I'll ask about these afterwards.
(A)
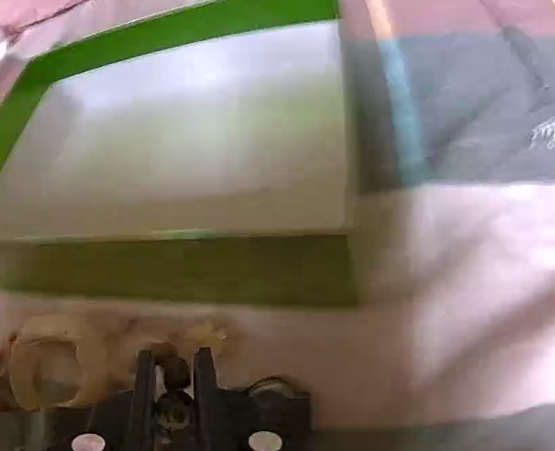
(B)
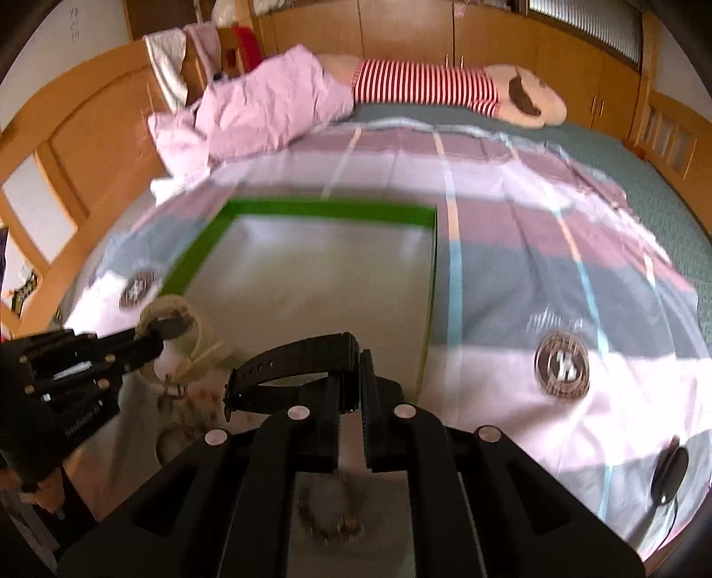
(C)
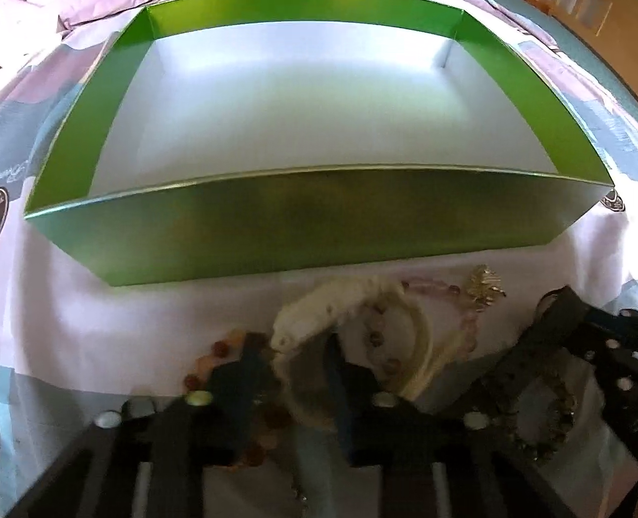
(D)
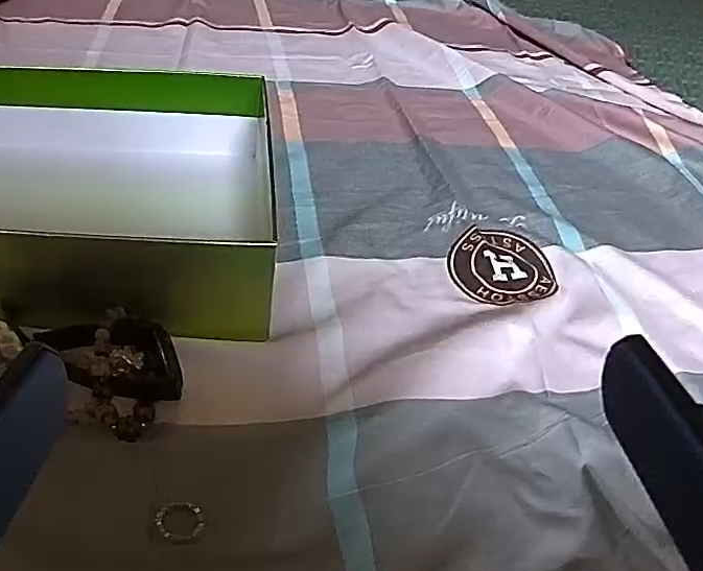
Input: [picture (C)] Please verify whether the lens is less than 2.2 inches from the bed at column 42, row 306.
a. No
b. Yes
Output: a. No
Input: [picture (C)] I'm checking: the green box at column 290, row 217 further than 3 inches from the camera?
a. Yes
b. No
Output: a. Yes
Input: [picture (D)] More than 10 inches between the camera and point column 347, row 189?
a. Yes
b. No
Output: a. Yes
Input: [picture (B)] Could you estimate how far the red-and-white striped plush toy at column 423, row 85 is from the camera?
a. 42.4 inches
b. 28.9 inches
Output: b. 28.9 inches
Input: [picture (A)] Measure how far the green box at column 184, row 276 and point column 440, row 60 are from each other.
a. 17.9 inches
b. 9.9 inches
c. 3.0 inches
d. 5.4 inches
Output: b. 9.9 inches
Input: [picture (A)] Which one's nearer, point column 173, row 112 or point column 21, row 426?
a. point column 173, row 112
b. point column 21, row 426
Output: b. point column 21, row 426
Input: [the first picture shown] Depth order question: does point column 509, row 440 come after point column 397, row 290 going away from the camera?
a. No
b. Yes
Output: a. No
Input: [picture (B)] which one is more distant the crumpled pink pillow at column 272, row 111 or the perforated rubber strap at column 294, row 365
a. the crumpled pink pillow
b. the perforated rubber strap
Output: a. the crumpled pink pillow
